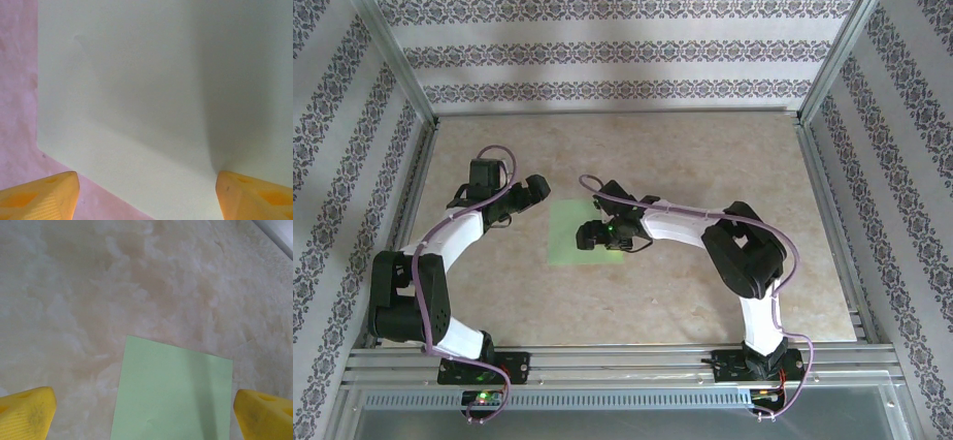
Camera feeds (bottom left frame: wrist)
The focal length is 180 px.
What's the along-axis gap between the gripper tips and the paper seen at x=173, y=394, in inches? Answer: 3.9 in
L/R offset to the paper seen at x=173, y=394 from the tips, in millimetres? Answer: Right 37 mm
